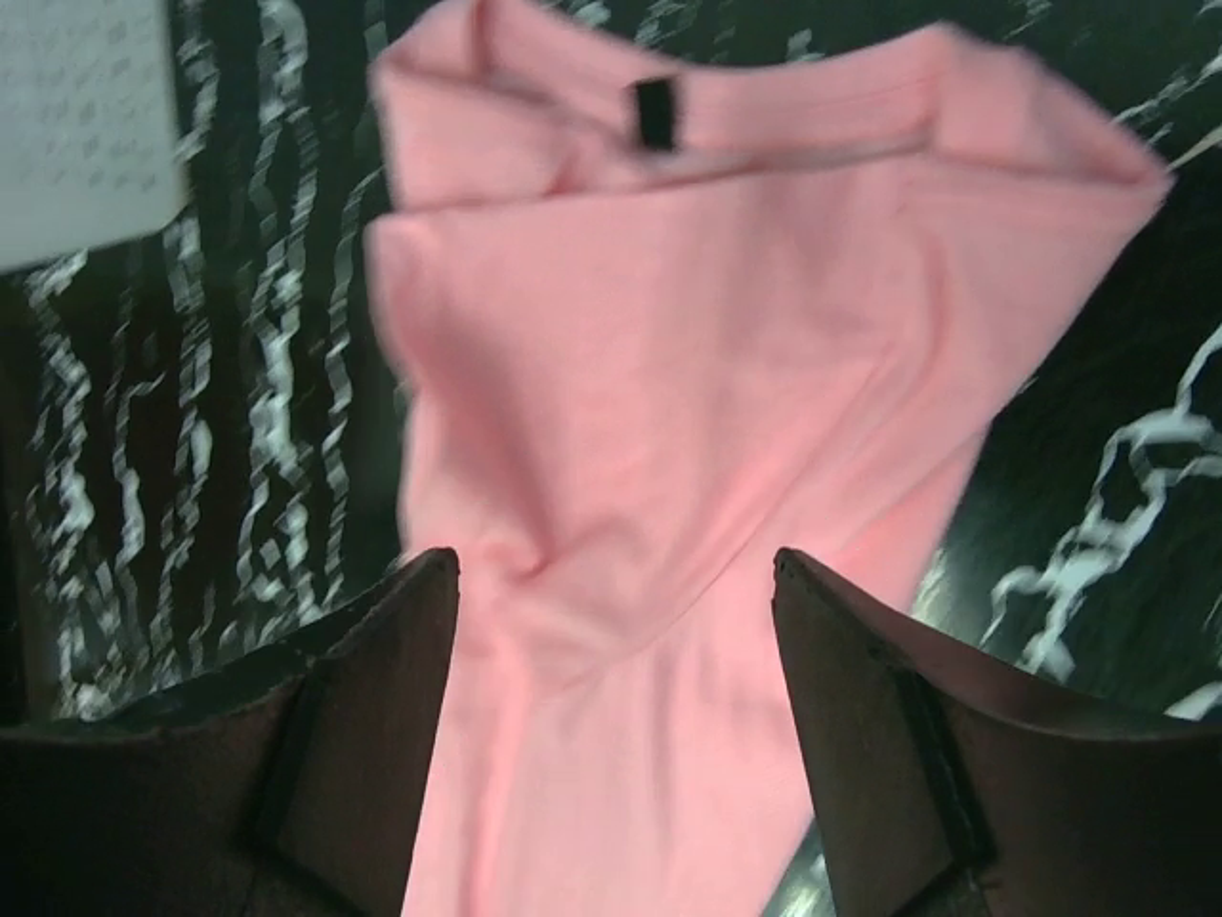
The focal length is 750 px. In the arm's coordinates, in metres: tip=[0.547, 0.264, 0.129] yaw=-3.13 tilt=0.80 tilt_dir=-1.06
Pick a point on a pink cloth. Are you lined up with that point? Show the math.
Pink cloth: pixel (749, 342)
Going straight down, the gripper lands at: (758, 468)
Gap right in the image ≈ -0.003 m
Gap up in the image ≈ 0.041 m
Image right, in the arm's axes = (cos(yaw), sin(yaw)) = (cos(-3.13), sin(-3.13)) = (-1.000, -0.012)
Image up, in the arm's axes = (-sin(yaw), cos(yaw)) = (0.012, -1.000)
Move = gap right × image right + gap up × image up = -0.003 × (-1.000, -0.012) + 0.041 × (0.012, -1.000) = (0.003, -0.041) m
Goal = tip + move = (0.547, 0.264) + (0.003, -0.041) = (0.550, 0.223) m
Length of the move = √(0.003² + (-0.041)²) = 0.041 m
Lined up (within 0.02 m)? 0.041 ≥ 0.02, so no
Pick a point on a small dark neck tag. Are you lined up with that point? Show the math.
Small dark neck tag: pixel (655, 94)
Going straight down, the gripper lands at: (758, 468)
Gap right in the image ≈ -0.038 m
Gap up in the image ≈ 0.119 m
Image right, in the arm's axes = (cos(yaw), sin(yaw)) = (cos(-3.13), sin(-3.13)) = (-1.000, -0.012)
Image up, in the arm's axes = (-sin(yaw), cos(yaw)) = (0.012, -1.000)
Move = gap right × image right + gap up × image up = -0.038 × (-1.000, -0.012) + 0.119 × (0.012, -1.000) = (0.039, -0.119) m
Goal = tip + move = (0.547, 0.264) + (0.039, -0.119) = (0.586, 0.145) m
Length of the move = √(0.039² + (-0.119)²) = 0.125 m
Lined up (within 0.02 m)? 0.125 ≥ 0.02, so no
